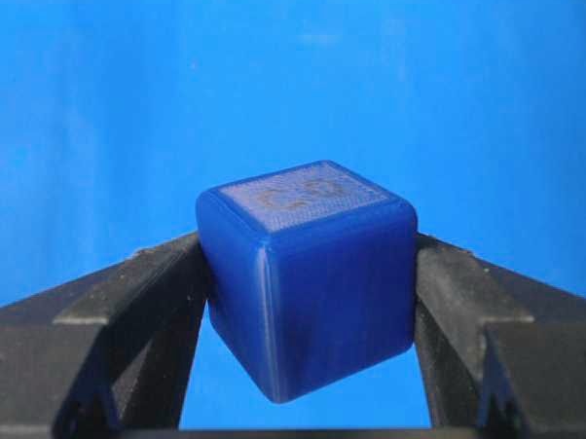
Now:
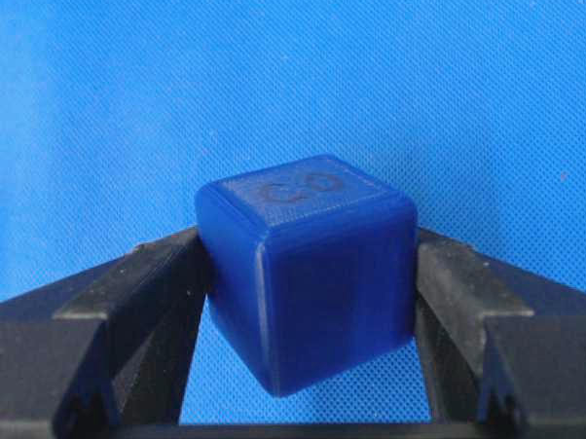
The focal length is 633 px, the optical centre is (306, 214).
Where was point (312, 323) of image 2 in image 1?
moved
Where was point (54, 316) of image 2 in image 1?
on the gripper
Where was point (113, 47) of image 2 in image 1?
[132, 116]
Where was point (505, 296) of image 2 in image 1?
on the gripper
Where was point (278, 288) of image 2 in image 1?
moved
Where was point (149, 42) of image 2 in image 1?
[151, 115]
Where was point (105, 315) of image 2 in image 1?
on the gripper
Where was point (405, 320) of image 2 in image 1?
moved
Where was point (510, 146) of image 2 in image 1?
hidden
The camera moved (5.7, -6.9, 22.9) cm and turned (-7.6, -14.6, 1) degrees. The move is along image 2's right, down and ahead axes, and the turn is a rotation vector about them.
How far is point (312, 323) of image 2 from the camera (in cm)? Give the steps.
Same point in image 1: it moved, so can't triangulate
Estimated depth: about 12.3 cm
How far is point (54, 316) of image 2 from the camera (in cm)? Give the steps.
Same point in image 1: it moves with the camera, so can't triangulate
Estimated depth: about 9.2 cm
